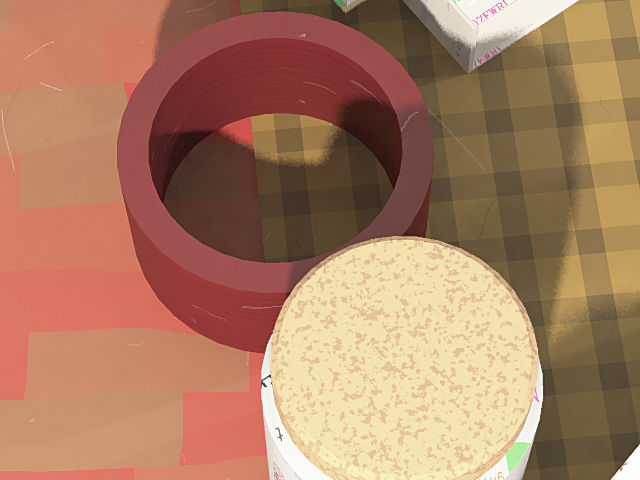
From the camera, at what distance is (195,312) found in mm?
585

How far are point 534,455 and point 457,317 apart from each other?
0.355 ft

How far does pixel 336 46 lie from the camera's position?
0.588 m

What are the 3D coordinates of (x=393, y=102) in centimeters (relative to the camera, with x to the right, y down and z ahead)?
(2.2, -4.1, 58.0)

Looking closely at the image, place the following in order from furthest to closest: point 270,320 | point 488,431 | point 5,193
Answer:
1. point 5,193
2. point 270,320
3. point 488,431

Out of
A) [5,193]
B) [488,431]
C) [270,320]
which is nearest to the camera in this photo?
[488,431]

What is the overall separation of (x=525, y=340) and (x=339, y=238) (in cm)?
13.8

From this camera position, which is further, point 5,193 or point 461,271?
point 5,193

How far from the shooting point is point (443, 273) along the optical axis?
495 mm

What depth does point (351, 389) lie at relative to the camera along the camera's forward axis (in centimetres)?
48.1

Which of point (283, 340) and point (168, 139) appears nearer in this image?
point (283, 340)

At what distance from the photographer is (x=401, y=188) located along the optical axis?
1.862ft

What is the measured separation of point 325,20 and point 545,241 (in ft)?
0.328

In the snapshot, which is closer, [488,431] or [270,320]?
[488,431]

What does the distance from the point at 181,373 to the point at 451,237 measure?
96mm

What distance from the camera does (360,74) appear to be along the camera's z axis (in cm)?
59.0

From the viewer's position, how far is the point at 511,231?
614 mm

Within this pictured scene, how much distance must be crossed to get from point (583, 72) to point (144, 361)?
0.574 ft

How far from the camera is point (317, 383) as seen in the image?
482mm

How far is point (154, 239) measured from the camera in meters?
0.561

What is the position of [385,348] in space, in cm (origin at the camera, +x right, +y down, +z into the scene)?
(1.7, 2.7, 48.6)

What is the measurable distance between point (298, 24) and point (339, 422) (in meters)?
0.160

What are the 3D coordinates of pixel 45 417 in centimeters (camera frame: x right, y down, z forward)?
(-8.5, 5.5, 59.2)
